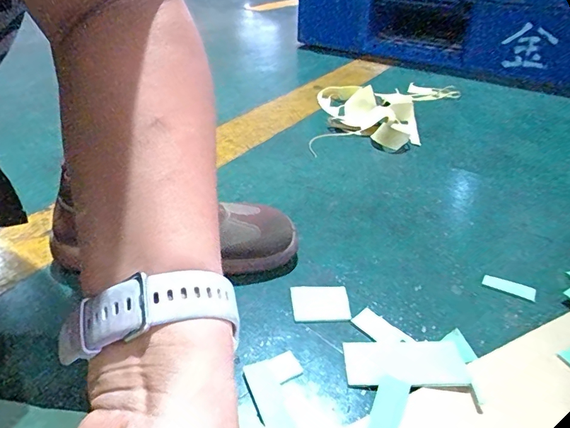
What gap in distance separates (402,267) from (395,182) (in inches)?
7.00

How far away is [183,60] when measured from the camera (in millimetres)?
224

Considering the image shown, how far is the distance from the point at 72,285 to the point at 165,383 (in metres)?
0.329

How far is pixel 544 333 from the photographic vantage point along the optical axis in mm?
370

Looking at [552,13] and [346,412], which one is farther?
[552,13]

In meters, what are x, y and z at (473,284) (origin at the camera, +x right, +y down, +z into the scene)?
(0.195, 0.073, 0.433)

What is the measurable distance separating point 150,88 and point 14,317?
312 mm

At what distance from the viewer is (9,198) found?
34.9cm

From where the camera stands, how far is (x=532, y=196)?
23.01 inches

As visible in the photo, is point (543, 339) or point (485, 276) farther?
point (485, 276)

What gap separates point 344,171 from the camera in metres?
0.626

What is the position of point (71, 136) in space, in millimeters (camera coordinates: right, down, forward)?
(-105, -38, 205)

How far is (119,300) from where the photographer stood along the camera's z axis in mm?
160

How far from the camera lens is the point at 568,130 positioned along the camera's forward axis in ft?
2.446

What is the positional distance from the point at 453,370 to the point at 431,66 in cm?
94.5

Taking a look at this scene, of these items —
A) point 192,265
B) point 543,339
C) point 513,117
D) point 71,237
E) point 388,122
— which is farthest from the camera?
point 513,117

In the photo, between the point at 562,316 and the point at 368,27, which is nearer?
the point at 562,316

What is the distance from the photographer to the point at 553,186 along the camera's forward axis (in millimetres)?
592

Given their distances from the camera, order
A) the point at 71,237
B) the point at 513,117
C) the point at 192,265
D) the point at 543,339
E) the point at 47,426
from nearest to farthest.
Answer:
1. the point at 192,265
2. the point at 47,426
3. the point at 543,339
4. the point at 71,237
5. the point at 513,117

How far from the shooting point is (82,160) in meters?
0.199

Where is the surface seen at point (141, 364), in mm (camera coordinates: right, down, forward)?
(-53, 55, 153)

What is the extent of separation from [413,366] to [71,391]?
0.273m

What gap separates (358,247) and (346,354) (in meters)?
0.152
